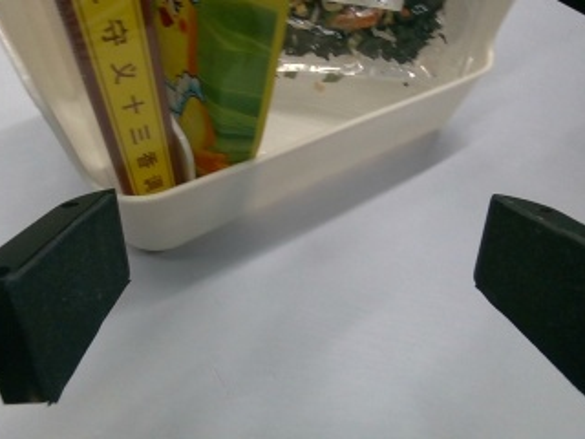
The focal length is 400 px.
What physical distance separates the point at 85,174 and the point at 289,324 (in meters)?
0.101

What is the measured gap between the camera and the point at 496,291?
3.59 inches

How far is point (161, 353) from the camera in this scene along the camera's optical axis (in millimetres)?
158

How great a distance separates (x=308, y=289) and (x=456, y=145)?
0.476ft

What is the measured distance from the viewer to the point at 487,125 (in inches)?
10.76

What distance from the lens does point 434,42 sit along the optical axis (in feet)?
0.743

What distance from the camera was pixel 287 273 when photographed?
0.188m

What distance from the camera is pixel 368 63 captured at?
0.232 meters

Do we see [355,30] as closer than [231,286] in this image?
No

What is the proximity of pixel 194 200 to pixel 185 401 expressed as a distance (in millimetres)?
77

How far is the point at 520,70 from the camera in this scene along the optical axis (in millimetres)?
319

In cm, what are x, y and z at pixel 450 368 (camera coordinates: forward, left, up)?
(17.3, -6.8, -6.4)

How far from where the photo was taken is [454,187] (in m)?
0.236

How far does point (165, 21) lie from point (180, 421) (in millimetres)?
140

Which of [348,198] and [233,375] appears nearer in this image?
[233,375]

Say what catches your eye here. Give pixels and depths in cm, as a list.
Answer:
- tray wall (326,154): 18.9 cm
- yellow box (130,94): 11.9 cm

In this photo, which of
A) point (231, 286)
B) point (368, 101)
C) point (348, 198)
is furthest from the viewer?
point (368, 101)

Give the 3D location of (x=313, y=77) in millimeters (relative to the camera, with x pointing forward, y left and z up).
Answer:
(232, -12, 83)
